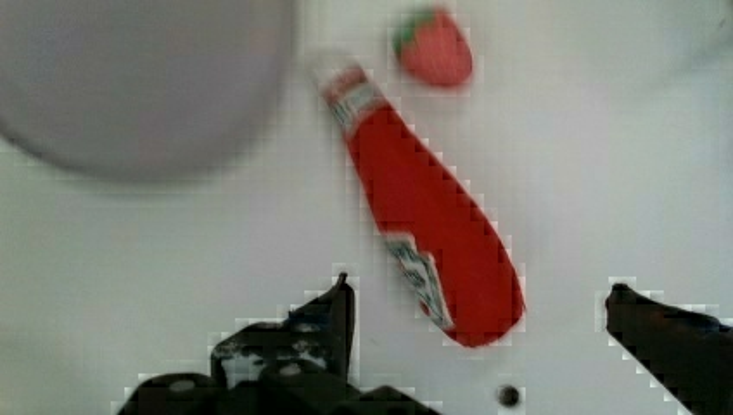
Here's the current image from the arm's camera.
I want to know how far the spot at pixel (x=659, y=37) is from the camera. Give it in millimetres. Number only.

353

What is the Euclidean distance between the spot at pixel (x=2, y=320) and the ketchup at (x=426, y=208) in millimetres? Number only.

282

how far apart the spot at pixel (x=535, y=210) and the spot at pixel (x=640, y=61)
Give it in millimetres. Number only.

120

